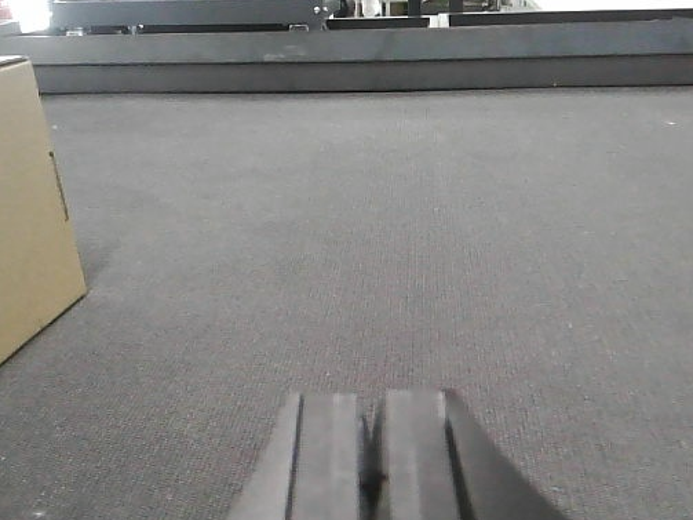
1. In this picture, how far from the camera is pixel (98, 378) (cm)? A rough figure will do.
38 centimetres
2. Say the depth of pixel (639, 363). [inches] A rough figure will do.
14 inches
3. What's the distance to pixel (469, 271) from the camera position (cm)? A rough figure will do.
46 centimetres
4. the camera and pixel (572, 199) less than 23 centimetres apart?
nope
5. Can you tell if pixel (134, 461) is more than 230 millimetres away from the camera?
yep
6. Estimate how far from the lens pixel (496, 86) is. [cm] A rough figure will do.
92 centimetres
